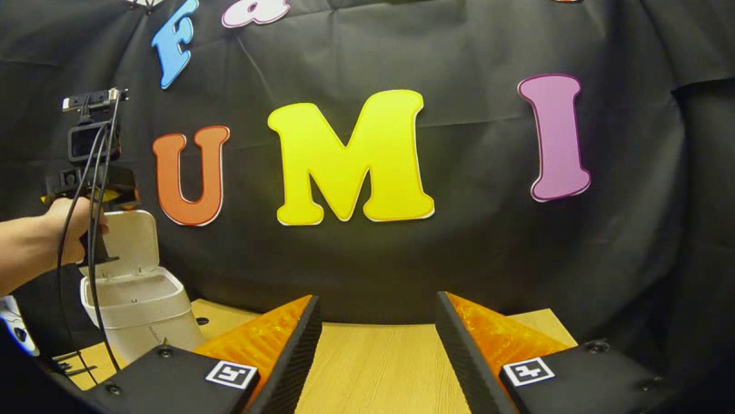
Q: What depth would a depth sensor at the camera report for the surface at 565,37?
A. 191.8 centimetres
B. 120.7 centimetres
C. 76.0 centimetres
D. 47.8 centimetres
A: D. 47.8 centimetres
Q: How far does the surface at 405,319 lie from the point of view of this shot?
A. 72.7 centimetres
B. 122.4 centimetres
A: A. 72.7 centimetres
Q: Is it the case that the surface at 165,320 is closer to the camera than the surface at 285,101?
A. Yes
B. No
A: A. Yes
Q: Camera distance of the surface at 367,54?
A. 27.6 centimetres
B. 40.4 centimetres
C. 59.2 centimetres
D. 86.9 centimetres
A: C. 59.2 centimetres
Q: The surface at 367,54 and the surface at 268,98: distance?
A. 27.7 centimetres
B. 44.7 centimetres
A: A. 27.7 centimetres
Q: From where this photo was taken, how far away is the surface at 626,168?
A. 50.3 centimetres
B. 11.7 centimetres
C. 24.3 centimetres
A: A. 50.3 centimetres
